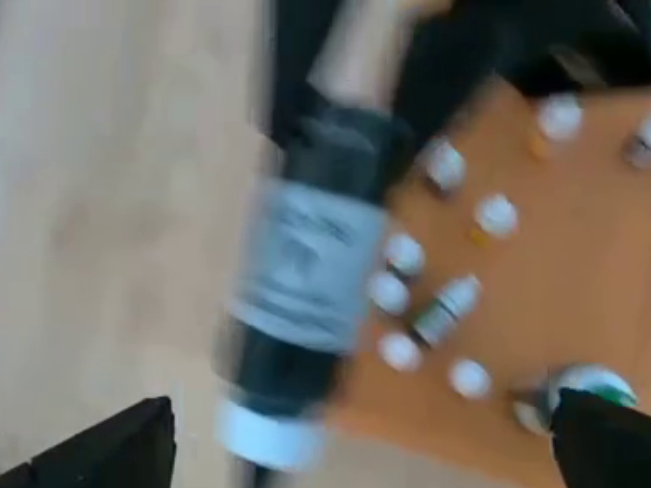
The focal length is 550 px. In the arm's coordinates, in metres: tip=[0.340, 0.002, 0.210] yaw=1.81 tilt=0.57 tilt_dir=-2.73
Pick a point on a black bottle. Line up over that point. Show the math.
Black bottle: at (299, 307)
Where the gripper would land: (370, 422)
Error right in the picture ≈ -0.014 m
Error up in the picture ≈ 0.025 m
Picture right, in the arm's axes = (cos(yaw), sin(yaw)) = (cos(1.81), sin(1.81)) = (-0.237, 0.972)
Picture up, in the arm's axes = (-sin(yaw), cos(yaw)) = (-0.972, -0.237)
Move = error right · picture right + error up · picture up = -0.014 · (-0.237, 0.972) + 0.025 · (-0.972, -0.237) = (-0.021, -0.020) m
Goal = tip + move = (0.340, 0.002) + (-0.021, -0.020) = (0.319, -0.018) m
Distance to move = √((-0.021)² + (-0.020)²) = 0.029 m
Lined up to begin with (within 0.02 m)? 0.029 ≥ 0.02, so no
